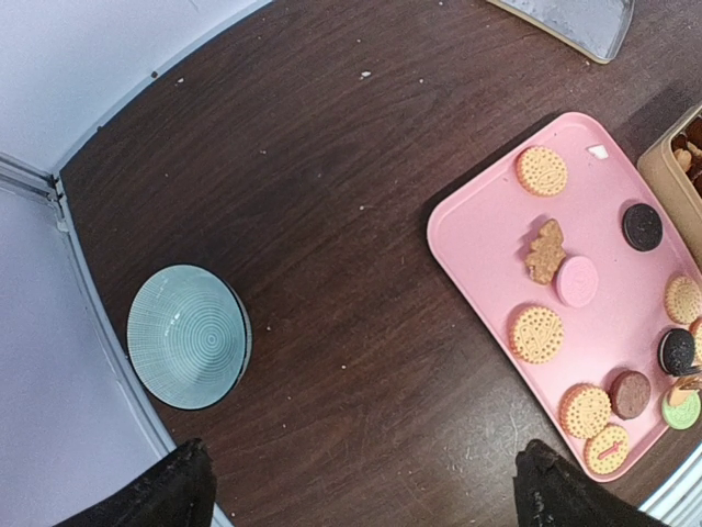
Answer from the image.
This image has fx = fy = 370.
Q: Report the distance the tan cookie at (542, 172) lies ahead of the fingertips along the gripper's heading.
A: roughly 0.240 meters
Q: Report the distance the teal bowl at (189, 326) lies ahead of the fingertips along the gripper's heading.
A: roughly 0.179 meters
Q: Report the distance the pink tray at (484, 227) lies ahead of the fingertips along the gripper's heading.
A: roughly 0.227 meters
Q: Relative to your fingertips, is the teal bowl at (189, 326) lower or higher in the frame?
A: higher
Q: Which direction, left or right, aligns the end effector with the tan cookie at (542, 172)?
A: right
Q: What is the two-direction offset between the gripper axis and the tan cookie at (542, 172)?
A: right 0.156 meters, then up 0.049 meters
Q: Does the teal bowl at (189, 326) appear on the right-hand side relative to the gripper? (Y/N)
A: N
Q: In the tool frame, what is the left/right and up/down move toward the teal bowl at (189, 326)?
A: left 0.148 meters, then down 0.071 meters
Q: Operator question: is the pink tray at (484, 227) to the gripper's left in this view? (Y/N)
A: N
